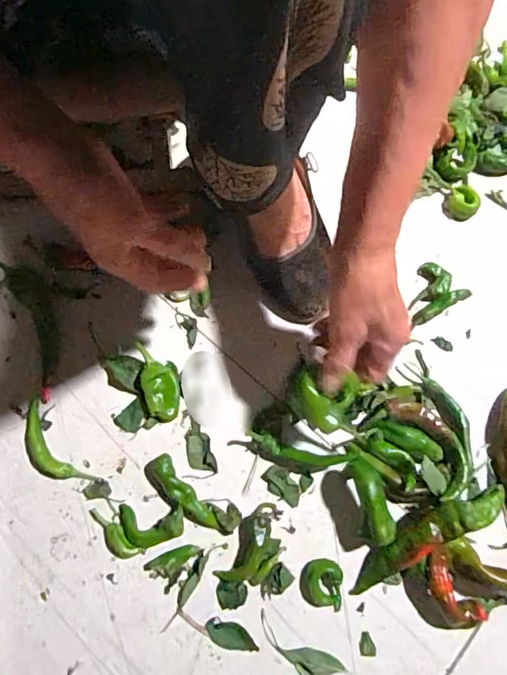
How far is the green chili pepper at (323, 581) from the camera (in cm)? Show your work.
Endpoints: (321, 558), (320, 607)
True span ≈ 4.5 cm
Span in pixels = √((321 − 320)² + (607 − 558)²) = 49 px
Focal length ≈ 470 px
Depth = focal length × true span / span in pixels = 470 × 4.5 / 49 = 43.2 cm
